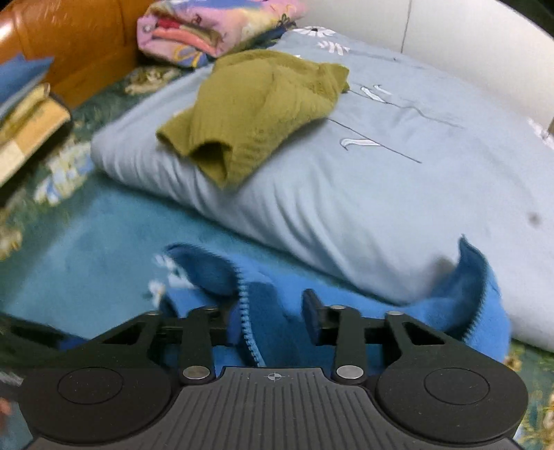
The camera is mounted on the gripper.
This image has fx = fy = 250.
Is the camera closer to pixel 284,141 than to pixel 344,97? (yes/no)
yes
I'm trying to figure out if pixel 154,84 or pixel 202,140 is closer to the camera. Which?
pixel 202,140
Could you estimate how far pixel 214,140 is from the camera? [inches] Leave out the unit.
10.2
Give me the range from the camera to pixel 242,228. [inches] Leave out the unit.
11.9
